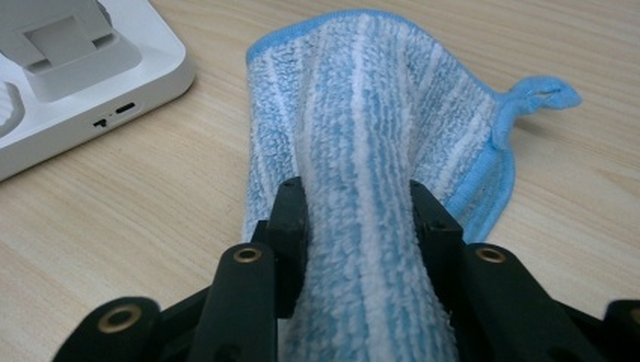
| distance camera to the point at (532, 122) | 0.158 m |
| the point at (325, 331) distance from the point at (50, 264) | 0.121 m |
| line length the point at (532, 122) to the point at (154, 92) | 0.181 m |
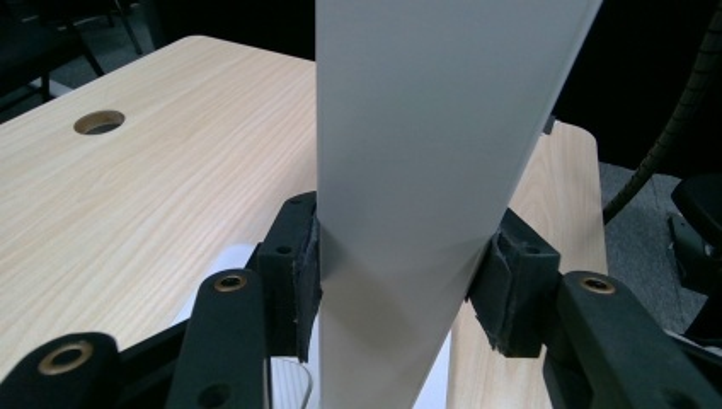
| distance camera to the point at (629, 261) | 1.159 m |
| the point at (528, 188) distance from the point at (189, 225) | 0.311 m |
| line length the point at (629, 261) to the point at (113, 200) | 1.368 m |
